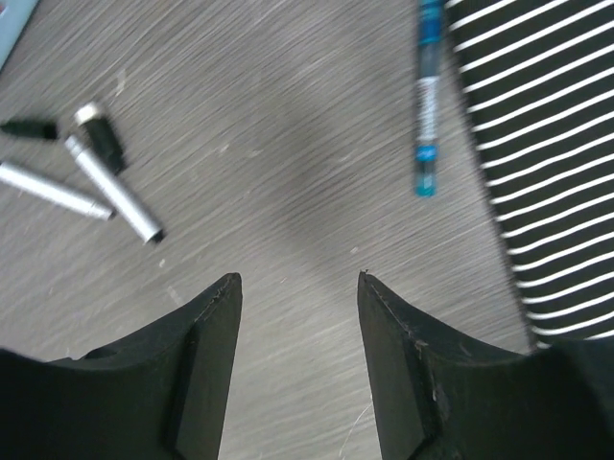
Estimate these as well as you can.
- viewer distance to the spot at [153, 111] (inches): 9
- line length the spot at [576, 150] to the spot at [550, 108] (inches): 1
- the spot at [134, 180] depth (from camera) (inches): 9
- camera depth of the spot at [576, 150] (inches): 7
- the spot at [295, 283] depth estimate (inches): 9
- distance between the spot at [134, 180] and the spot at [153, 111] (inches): 2
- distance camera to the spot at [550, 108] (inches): 7
